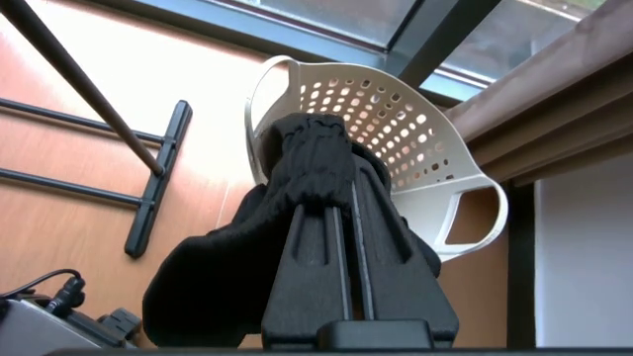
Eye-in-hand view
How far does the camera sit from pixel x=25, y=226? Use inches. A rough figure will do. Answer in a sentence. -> Measured from the camera, pixel x=25, y=226 is 28 in away.
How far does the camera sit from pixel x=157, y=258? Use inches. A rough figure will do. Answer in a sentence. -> Measured from the camera, pixel x=157, y=258 is 30 in away.
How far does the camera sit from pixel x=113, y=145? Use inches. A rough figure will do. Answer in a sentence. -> Measured from the camera, pixel x=113, y=145 is 31 in away.
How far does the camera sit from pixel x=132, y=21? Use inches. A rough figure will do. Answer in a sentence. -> Measured from the camera, pixel x=132, y=21 is 35 in away.
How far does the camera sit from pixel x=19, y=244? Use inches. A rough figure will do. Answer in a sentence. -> Measured from the camera, pixel x=19, y=244 is 28 in away.
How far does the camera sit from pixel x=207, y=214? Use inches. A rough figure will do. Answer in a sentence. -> Measured from the camera, pixel x=207, y=214 is 31 in away.
